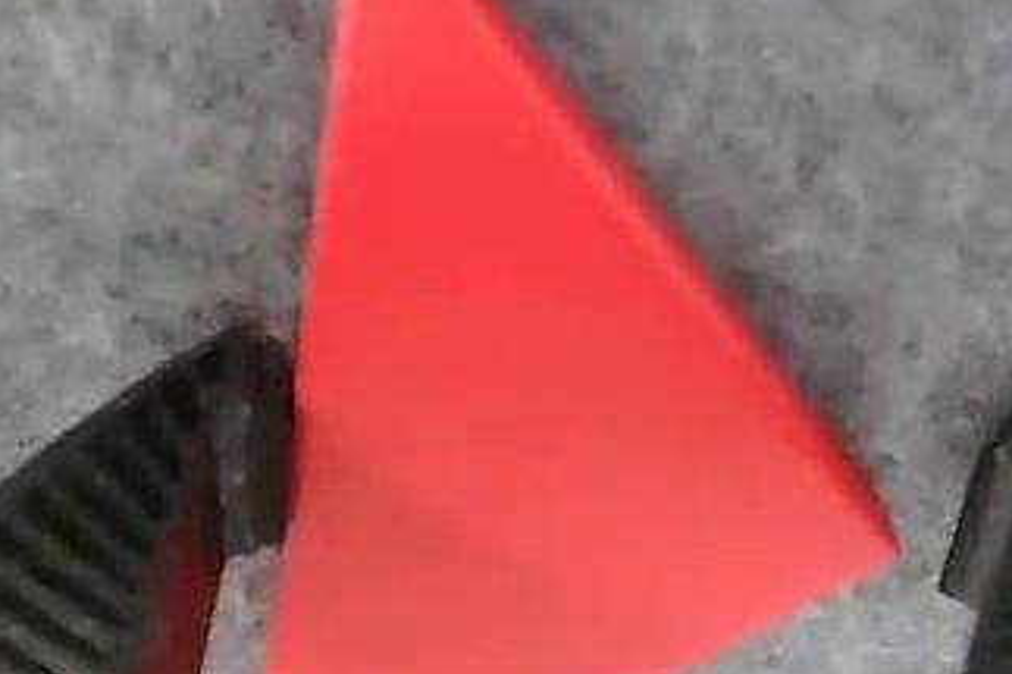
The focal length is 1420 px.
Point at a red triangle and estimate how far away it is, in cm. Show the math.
Position in the image: (565, 478)
Edges: (299, 369), (822, 425)
Size in the image = √((822 - 299)² + (425 - 369)²) = 526 px
Actual size ≈ 4.1 cm
Distance from the camera = focal length × actual size / size in the image = 1420 × 4.1 / 526 = 11.1 cm
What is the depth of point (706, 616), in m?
0.118
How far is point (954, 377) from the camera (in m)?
0.117
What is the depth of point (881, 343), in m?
0.116
